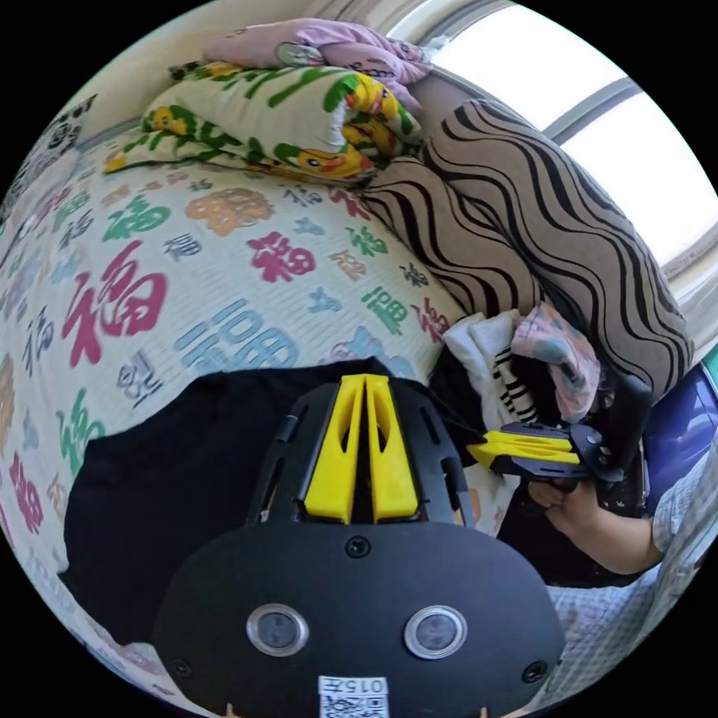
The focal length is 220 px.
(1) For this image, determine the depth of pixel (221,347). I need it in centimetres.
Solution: 25.4
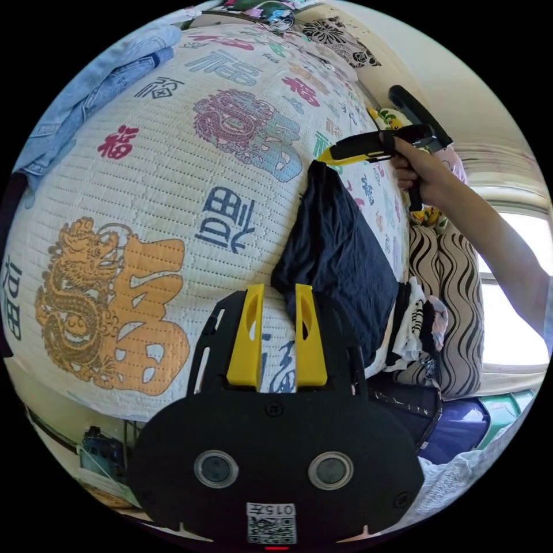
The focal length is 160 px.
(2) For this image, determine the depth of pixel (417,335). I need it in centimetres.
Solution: 50.3
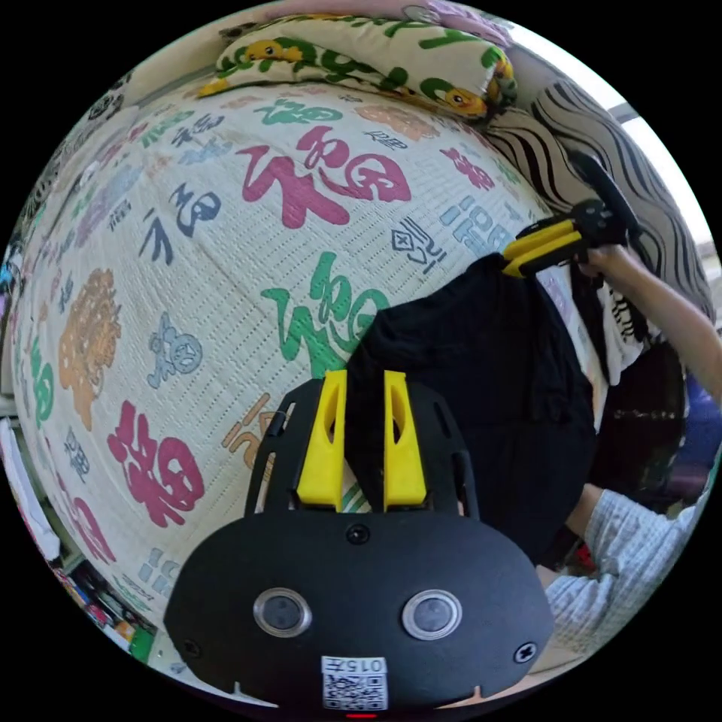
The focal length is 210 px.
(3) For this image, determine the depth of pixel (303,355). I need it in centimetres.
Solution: 16.1
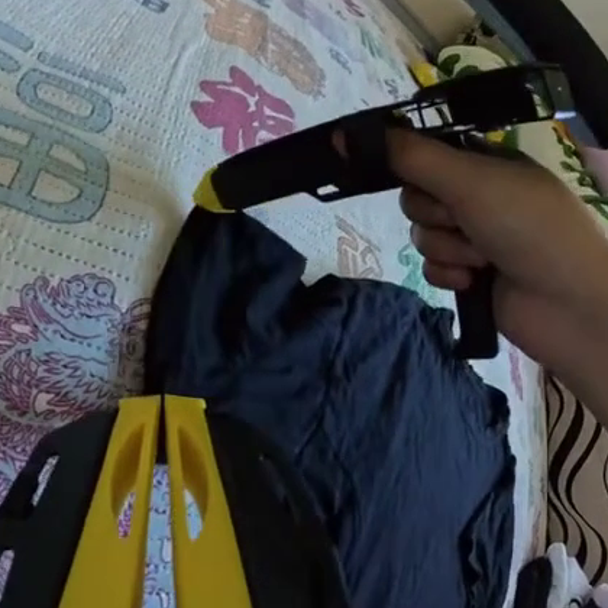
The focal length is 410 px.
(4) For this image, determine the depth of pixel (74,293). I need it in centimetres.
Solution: 15.7
